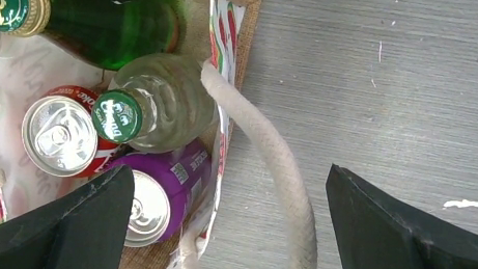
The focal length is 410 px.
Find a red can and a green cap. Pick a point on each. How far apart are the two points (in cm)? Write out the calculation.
Red can: at (64, 145), depth ≈ 26.5 cm
Green cap: at (117, 111), depth ≈ 20.1 cm
Gap in the image plane ≈ 5.7 cm
Depth gap = 26.5 − 20.1 = 6.4 cm
Straight-line distance = √(gap in the image plane² + depth gap²) = √(5.7² + 6.4²) = 8.6 cm
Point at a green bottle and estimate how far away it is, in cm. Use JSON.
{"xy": [108, 26], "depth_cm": 24.0}
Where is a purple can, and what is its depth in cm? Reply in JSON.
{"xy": [170, 180], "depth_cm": 26.9}
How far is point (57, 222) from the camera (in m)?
0.092
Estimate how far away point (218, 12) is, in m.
0.224
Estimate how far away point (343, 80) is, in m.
0.347
